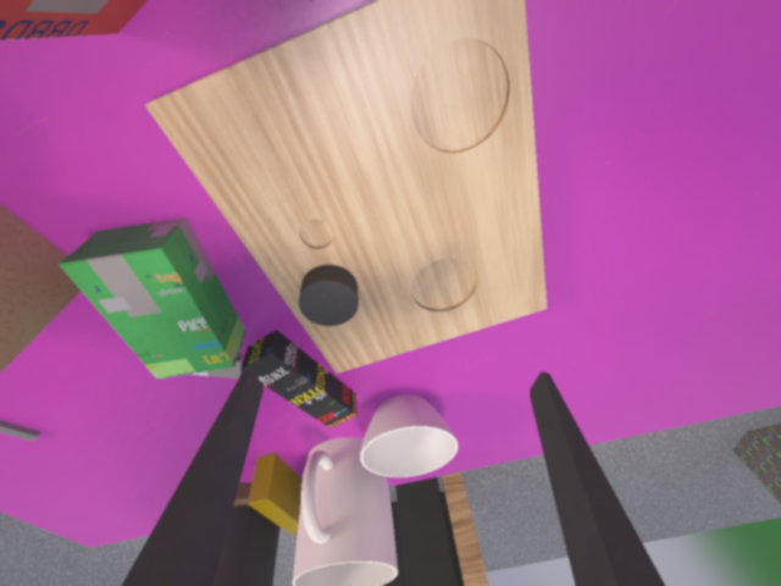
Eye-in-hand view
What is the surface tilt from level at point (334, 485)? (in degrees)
88 degrees
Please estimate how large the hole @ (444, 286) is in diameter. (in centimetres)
4.3 cm
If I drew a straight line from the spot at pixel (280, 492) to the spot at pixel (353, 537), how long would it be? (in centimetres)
9.7 cm
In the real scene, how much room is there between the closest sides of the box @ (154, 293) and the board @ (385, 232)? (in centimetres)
2.4 cm
